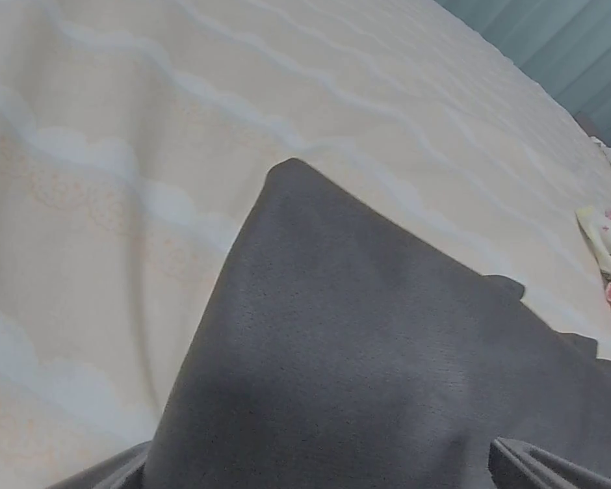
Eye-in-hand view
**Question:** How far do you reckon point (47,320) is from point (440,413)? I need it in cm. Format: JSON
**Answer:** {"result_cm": 13.3}

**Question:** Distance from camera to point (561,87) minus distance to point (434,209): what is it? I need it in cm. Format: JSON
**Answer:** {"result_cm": 98.6}

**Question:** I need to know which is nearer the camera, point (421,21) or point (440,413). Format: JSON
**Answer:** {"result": "point (440,413)"}

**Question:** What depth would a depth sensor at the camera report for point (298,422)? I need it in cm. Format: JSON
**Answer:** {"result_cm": 8.9}

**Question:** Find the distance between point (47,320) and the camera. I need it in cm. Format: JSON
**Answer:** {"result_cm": 8.5}

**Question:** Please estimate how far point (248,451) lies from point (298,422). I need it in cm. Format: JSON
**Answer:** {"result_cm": 1.7}

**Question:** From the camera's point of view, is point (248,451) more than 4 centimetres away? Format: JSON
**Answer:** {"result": true}

